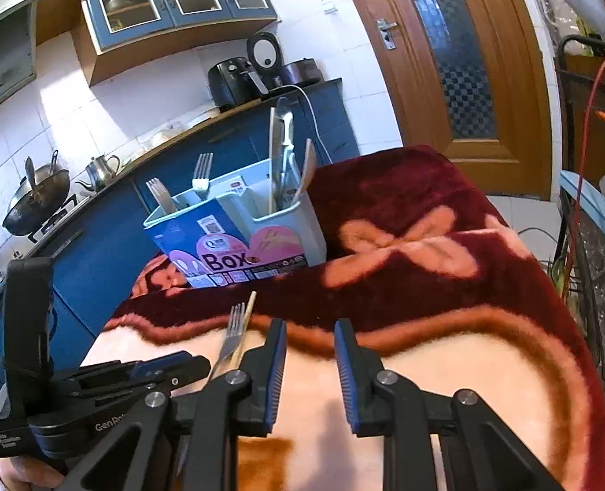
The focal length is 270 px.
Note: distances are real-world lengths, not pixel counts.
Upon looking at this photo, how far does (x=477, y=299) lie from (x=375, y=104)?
146.7 centimetres

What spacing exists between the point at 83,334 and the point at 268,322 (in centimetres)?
71.0

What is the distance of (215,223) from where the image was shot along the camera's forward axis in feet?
0.828

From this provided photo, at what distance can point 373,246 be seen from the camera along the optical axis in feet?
0.980

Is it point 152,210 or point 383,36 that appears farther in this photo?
point 383,36

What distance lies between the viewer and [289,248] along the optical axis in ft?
0.897

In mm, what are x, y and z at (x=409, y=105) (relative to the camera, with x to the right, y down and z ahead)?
(554, -745, 1205)

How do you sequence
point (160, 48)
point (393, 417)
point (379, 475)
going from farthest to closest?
point (160, 48), point (379, 475), point (393, 417)

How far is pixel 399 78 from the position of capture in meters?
1.135

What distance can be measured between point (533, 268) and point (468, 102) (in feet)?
4.226

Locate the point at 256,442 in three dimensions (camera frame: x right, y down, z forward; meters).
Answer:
(-0.031, 0.127, 0.140)

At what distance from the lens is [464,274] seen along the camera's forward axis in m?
0.189

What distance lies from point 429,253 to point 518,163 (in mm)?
1337

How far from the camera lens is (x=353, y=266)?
0.830 ft

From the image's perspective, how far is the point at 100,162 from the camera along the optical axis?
2.834 feet

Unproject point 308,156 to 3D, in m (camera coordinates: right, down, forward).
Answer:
(0.005, -0.077, 0.225)

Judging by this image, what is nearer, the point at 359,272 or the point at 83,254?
the point at 359,272

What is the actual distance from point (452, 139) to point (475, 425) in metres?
1.484

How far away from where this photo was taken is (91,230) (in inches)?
22.82

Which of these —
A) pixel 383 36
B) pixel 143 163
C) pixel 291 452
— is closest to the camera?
pixel 291 452

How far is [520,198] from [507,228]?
1349 mm

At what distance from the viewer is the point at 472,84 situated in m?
0.941
